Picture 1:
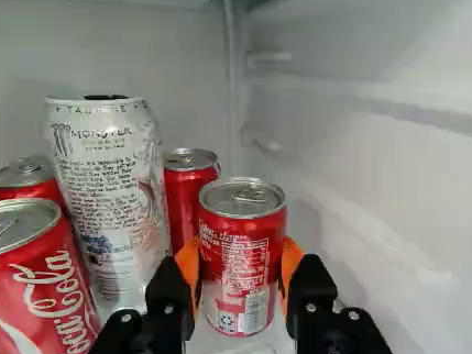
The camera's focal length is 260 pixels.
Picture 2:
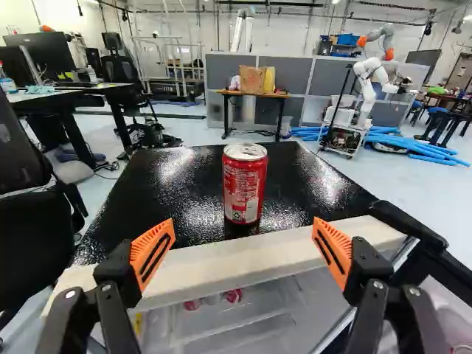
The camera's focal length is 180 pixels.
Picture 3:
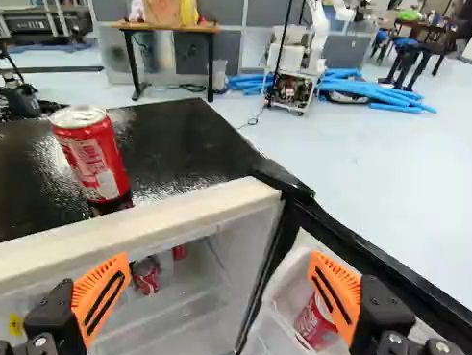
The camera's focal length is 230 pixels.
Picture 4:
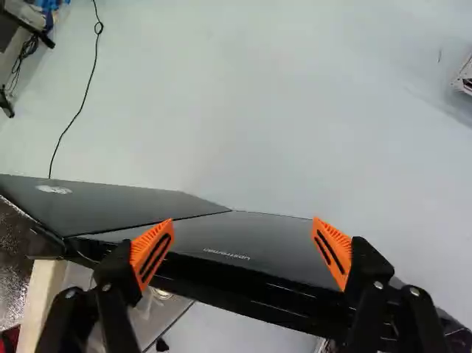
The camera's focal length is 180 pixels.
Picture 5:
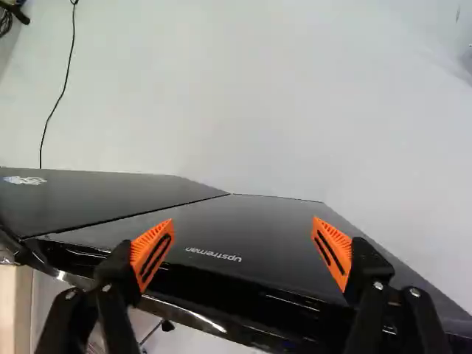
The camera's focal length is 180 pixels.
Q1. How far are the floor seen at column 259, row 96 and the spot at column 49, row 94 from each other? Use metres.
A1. 1.842m

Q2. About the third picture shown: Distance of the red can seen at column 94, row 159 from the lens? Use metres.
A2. 0.243m

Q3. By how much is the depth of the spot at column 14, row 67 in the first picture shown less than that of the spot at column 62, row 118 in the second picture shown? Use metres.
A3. 1.226m

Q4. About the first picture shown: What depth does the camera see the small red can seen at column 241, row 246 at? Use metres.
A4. 0.145m

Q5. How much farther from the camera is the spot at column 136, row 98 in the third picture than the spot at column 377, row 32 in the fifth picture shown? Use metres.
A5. 1.999m

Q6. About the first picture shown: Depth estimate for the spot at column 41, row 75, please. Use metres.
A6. 0.292m

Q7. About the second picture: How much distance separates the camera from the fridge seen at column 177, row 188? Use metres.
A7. 0.323m

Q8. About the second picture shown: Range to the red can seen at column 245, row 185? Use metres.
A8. 0.212m

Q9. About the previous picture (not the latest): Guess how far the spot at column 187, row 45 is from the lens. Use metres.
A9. 1.264m

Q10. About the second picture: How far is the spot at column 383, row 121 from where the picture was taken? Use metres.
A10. 3.076m

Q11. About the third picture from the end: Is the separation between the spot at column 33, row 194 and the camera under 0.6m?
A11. Yes

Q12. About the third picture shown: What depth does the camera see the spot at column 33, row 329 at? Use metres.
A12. 0.087m

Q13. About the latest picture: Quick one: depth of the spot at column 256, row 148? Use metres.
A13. 0.946m

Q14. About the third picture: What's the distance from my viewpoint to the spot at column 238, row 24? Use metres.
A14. 2.914m

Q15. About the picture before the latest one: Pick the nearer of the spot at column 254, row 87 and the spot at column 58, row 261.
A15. The spot at column 58, row 261

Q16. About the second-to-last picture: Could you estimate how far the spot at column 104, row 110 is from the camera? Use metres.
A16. 1.437m

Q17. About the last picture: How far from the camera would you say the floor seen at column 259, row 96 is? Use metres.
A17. 0.939m

